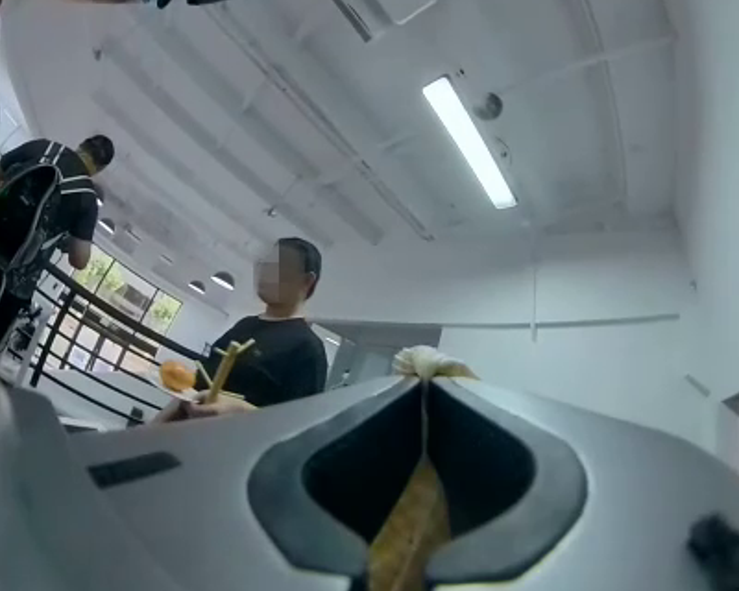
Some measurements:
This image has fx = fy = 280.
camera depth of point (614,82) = 1.00 m.
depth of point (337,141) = 2.66 m.
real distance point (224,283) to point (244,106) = 3.66 m.
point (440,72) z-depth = 1.70 m.
